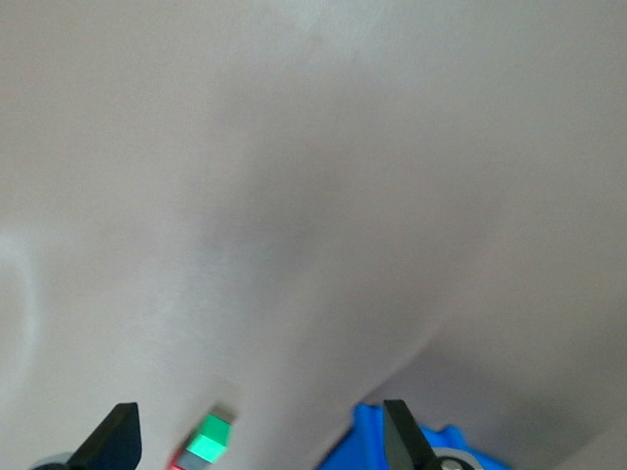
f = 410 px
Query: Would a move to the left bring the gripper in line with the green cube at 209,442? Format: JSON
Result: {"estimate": true}
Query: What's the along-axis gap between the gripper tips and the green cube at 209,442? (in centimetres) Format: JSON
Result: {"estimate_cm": 32.1}
